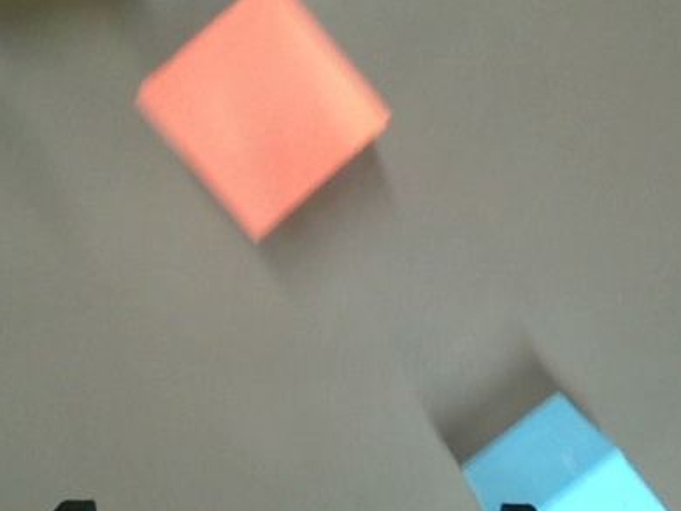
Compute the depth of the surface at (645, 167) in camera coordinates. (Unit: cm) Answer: 30.3
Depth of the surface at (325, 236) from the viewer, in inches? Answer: 11.7
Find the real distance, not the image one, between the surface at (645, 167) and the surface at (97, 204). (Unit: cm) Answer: 23.9
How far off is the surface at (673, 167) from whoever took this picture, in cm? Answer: 30.4
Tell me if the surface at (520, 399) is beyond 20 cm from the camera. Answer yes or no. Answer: Yes.
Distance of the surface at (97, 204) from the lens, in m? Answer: 0.287
